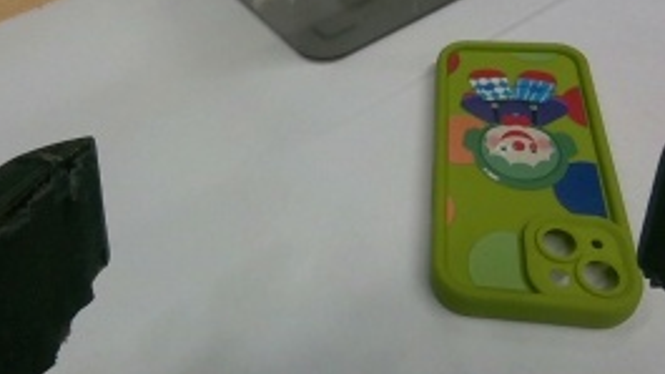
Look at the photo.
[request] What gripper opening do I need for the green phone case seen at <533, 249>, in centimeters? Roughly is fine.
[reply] Just about 7 centimeters.
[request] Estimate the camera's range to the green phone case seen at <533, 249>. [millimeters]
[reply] About 207 millimeters.
